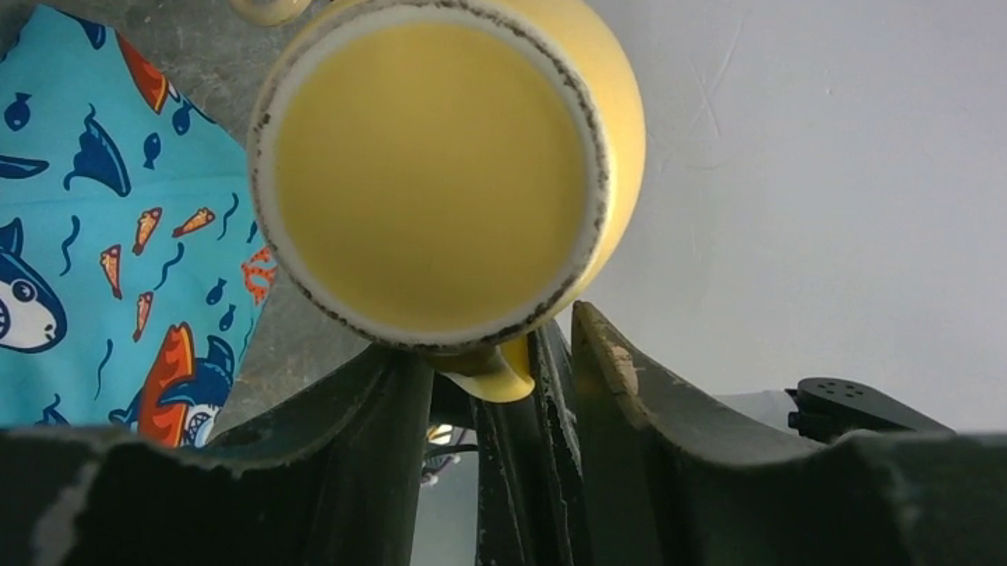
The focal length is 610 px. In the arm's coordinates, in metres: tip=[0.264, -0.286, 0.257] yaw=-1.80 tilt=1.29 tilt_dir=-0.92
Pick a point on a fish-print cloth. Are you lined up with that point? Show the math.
Fish-print cloth: pixel (91, 266)
Spot straight below the gripper: (29, 273)
Gap right in the picture ≈ 0.028 m
Gap up in the picture ≈ 0.000 m
Picture right, in the arm's axes = (cos(yaw), sin(yaw)) = (cos(-1.80), sin(-1.80)) = (-0.227, -0.974)
Picture up, in the arm's axes = (-sin(yaw), cos(yaw)) = (0.974, -0.227)
Move = gap right × picture right + gap up × picture up = 0.028 × (-0.227, -0.974) + 0.000 × (0.974, -0.227) = (-0.006, -0.027) m
New position = tip + move = (0.264, -0.286) + (-0.006, -0.027) = (0.258, -0.313) m
Distance to move = √((-0.006)² + (-0.027)²) = 0.028 m
Lined up (within 0.02 m)? 0.028 ≥ 0.02, so no
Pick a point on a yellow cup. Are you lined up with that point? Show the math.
Yellow cup: pixel (446, 147)
Spot straight below the gripper: (29, 273)
Gap right in the picture ≈ -0.061 m, after correcting for the viewing angle (in raw pixels, the point is right of the landing spot)
Gap up in the picture ≈ 0.034 m
Picture right, in the arm's axes = (cos(yaw), sin(yaw)) = (cos(-1.80), sin(-1.80)) = (-0.227, -0.974)
Picture up, in the arm's axes = (-sin(yaw), cos(yaw)) = (0.974, -0.227)
Move = gap right × picture right + gap up × picture up = -0.061 × (-0.227, -0.974) + 0.034 × (0.974, -0.227) = (0.047, 0.052) m
New position = tip + move = (0.264, -0.286) + (0.047, 0.052) = (0.311, -0.234) m
Distance to move = √(0.047² + 0.052²) = 0.070 m
Lined up (within 0.02 m)? 0.070 ≥ 0.02, so no
